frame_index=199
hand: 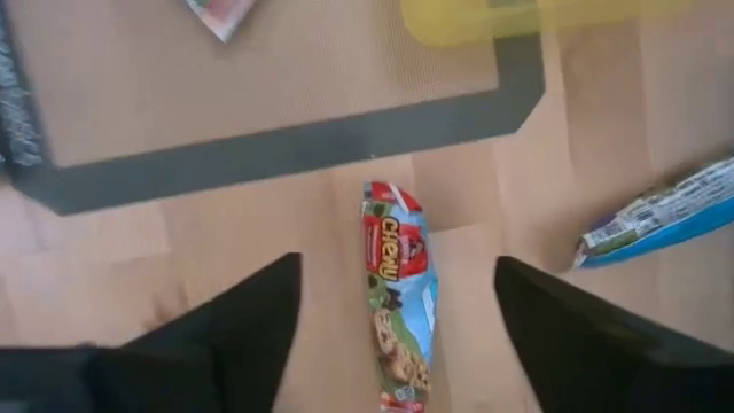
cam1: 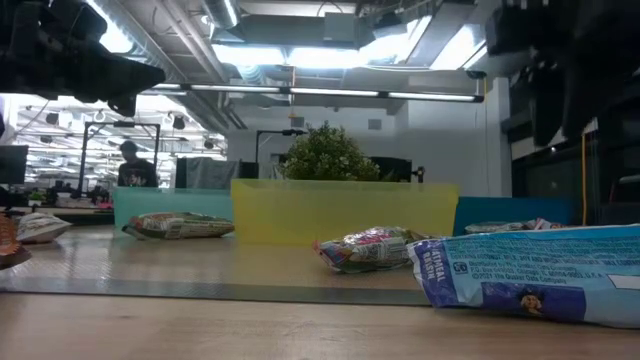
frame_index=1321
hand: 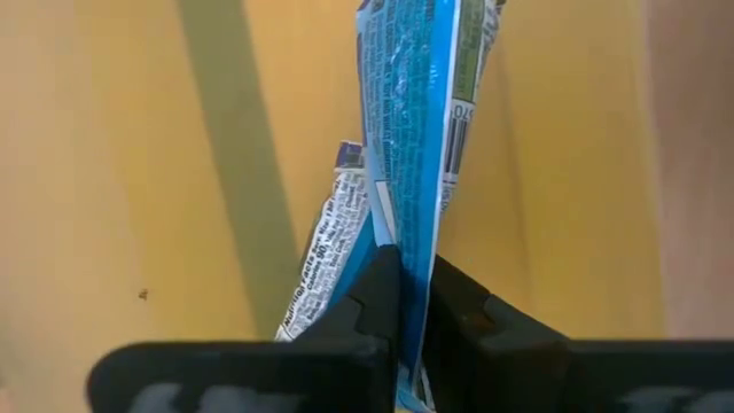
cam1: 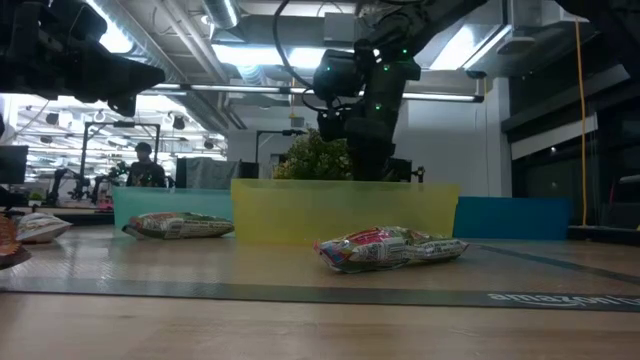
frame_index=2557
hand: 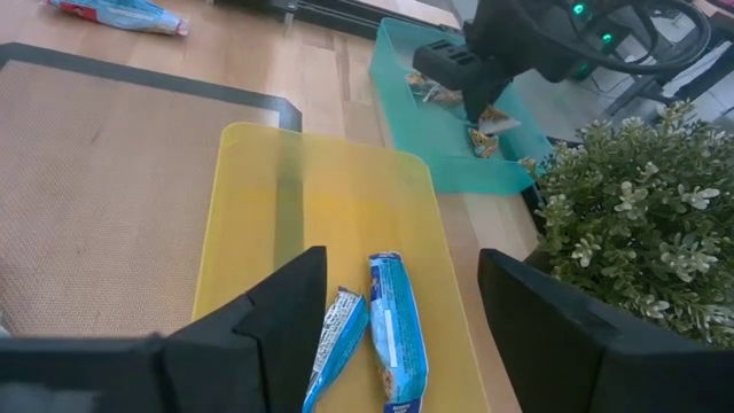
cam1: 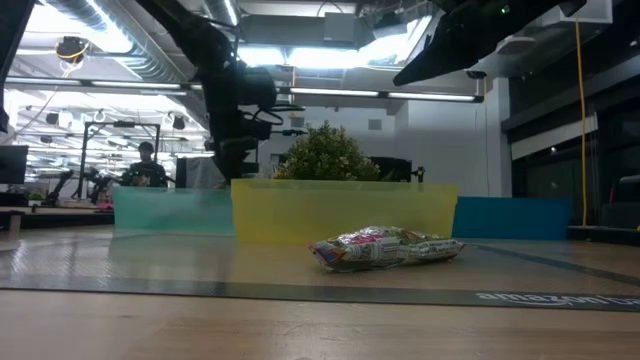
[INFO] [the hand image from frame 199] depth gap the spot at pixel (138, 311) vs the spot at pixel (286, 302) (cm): 15
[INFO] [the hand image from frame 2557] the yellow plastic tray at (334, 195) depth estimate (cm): 38
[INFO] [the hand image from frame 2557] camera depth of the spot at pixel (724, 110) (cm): 278
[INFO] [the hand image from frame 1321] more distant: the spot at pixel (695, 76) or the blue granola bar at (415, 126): spot at pixel (695, 76)
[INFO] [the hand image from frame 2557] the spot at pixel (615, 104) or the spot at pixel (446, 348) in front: spot at pixel (446, 348)
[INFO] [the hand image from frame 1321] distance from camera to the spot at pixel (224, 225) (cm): 16
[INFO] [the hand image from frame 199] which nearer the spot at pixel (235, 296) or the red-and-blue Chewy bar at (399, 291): spot at pixel (235, 296)
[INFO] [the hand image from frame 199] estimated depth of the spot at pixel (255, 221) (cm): 23
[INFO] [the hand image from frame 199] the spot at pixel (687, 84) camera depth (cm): 23
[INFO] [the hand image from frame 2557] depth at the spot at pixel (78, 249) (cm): 27
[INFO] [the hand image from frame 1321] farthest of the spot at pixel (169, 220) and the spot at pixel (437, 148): spot at pixel (169, 220)
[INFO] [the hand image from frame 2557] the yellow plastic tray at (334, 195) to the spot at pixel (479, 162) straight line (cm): 16
